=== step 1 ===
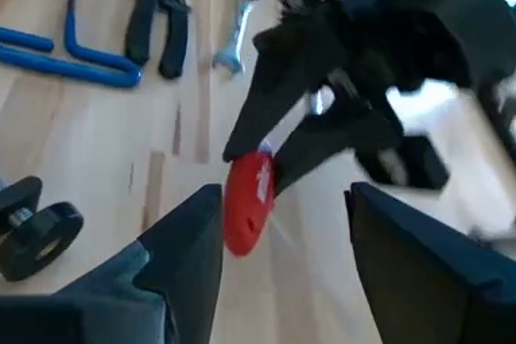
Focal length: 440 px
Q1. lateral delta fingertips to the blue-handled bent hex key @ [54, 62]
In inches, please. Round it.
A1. left: 5

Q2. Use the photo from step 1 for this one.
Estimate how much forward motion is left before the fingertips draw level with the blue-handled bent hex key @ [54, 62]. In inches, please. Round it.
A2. 7

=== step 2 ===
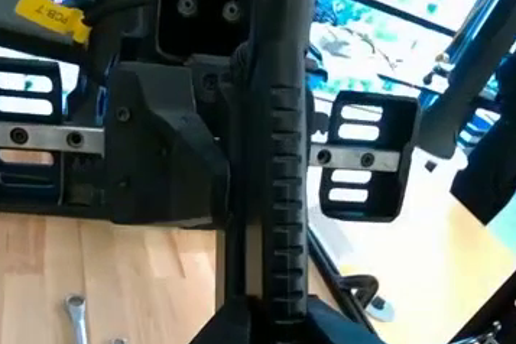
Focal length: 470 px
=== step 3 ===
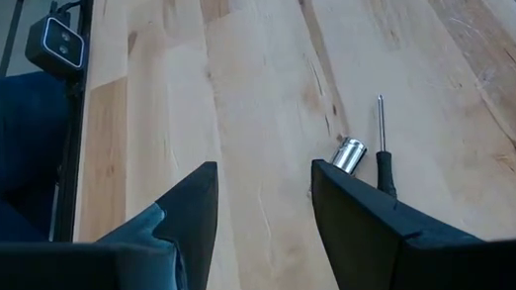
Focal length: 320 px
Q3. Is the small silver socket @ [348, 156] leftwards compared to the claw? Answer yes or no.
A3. no

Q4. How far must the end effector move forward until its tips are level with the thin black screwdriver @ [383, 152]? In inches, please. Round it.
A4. 3

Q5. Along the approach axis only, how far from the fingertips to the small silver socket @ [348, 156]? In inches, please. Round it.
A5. 3

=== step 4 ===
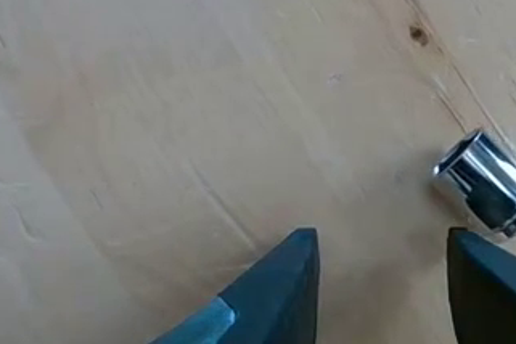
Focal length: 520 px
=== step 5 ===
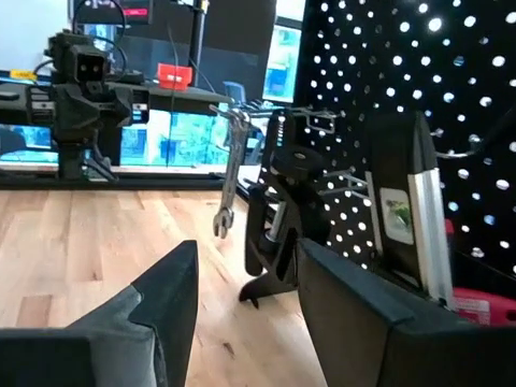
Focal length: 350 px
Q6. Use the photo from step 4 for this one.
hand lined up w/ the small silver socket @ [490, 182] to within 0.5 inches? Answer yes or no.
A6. no

